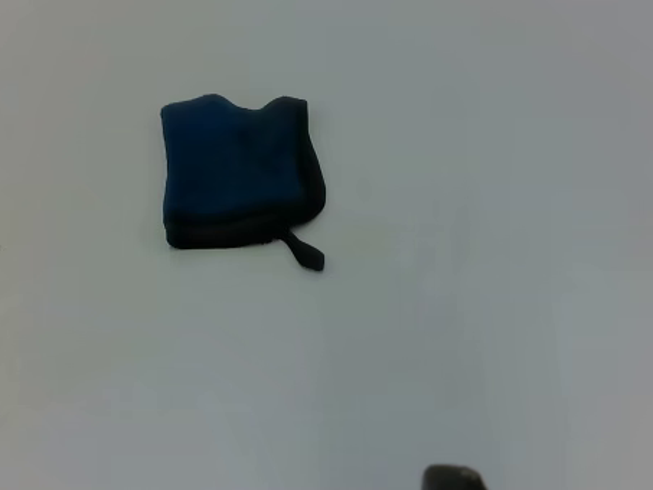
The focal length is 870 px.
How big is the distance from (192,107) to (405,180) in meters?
0.16

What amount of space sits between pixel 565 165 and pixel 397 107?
127 mm

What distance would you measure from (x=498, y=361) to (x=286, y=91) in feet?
0.87

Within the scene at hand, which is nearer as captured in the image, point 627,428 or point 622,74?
point 627,428

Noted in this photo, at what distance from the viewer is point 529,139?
637 mm

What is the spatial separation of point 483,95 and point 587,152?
0.09 meters

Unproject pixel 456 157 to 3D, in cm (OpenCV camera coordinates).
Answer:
(9.1, -6.1, 62.7)

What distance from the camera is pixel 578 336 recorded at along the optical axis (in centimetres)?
54.2

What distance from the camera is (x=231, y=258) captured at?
57.6 cm

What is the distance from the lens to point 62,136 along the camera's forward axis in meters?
0.64

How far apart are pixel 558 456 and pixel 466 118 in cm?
26.1

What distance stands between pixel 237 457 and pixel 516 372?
0.17m

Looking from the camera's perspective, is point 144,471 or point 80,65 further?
point 80,65

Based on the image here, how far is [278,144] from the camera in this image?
0.61m

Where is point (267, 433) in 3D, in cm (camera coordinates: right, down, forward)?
(-3.4, 10.9, 50.3)

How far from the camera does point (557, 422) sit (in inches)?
20.02

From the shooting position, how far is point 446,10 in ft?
2.35

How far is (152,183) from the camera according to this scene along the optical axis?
613 mm

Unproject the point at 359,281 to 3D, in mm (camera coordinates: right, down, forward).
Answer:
(21, 24, 565)

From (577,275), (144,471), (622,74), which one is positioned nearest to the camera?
(144,471)

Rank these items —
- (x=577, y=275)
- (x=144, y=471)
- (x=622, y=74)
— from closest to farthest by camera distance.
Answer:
1. (x=144, y=471)
2. (x=577, y=275)
3. (x=622, y=74)

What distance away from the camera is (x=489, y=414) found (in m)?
0.51
